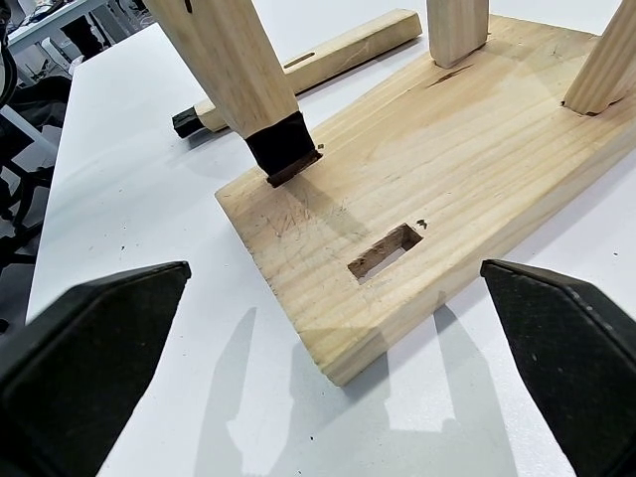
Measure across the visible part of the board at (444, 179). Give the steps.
Physical size ~ 17.0 cm
Opposite edges: (274, 292), (560, 102)
Apparent size = sqrt((560 - 274)**2 + (292 - 102)**2) = 343 px
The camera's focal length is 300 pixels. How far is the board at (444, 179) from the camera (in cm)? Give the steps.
Depth = focal length * physical size / apparent size = 300 * 17.0 / 343 = 14.9 cm
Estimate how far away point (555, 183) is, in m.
0.13
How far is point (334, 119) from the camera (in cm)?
20.2
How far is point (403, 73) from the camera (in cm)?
21.0
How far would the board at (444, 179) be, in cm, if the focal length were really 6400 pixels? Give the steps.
Depth = focal length * physical size / apparent size = 6400 * 17.0 / 343 = 317.2 cm
